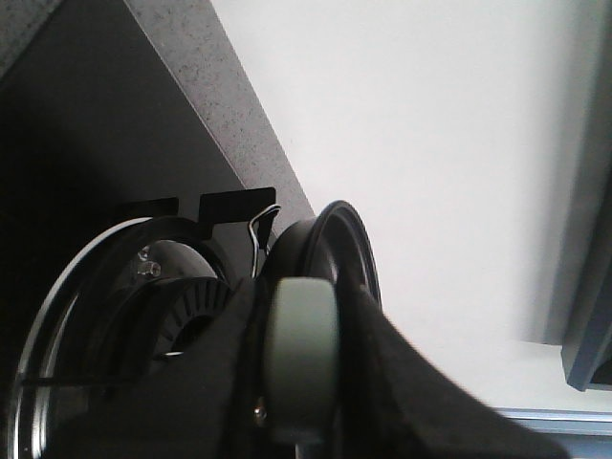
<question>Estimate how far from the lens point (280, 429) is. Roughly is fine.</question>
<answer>9 centimetres</answer>
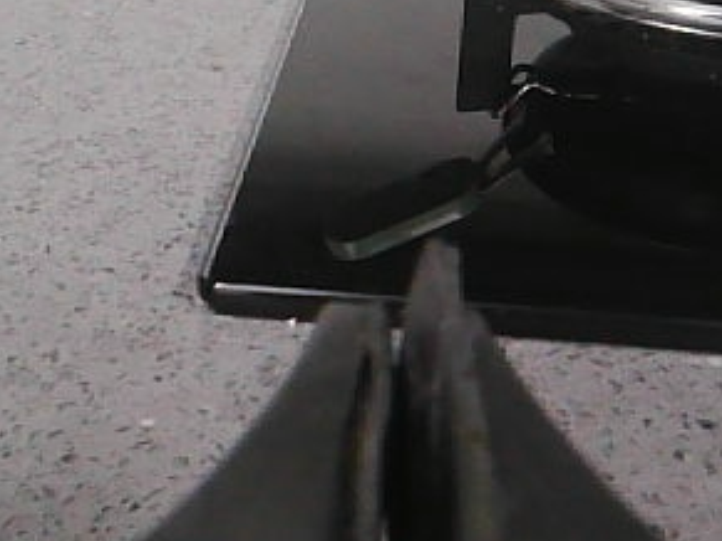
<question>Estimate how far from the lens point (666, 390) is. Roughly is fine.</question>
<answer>24 centimetres</answer>
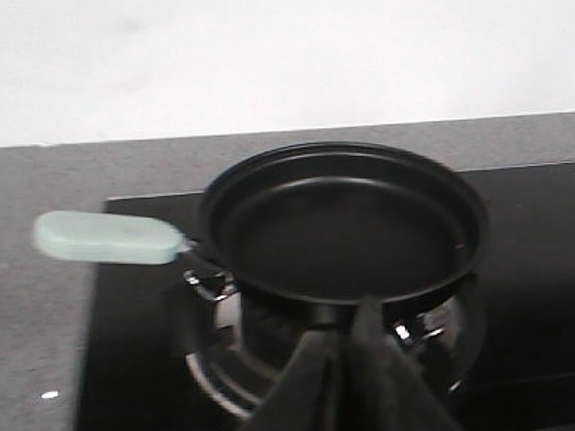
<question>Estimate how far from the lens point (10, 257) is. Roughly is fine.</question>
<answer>52 centimetres</answer>
